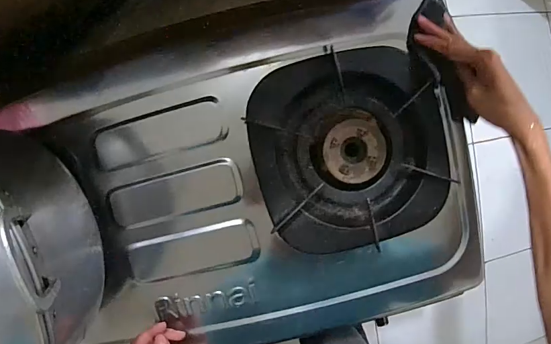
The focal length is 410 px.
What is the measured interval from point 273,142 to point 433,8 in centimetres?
24.4

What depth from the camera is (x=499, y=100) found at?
377 mm

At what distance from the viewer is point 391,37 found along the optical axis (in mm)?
456

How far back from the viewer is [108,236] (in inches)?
18.43

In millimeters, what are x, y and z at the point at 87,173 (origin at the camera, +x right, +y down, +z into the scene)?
(-221, 0, 448)

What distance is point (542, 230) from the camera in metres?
0.35

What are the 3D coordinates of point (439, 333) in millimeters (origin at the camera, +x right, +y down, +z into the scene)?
(530, 524, 1192)

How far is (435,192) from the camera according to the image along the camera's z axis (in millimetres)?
452

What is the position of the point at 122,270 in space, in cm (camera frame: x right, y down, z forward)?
(-19.0, 12.0, 47.7)

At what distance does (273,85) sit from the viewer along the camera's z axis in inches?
17.34

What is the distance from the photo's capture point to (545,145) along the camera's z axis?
1.209 ft

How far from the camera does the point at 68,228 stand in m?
0.35

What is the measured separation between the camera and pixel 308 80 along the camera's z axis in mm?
444
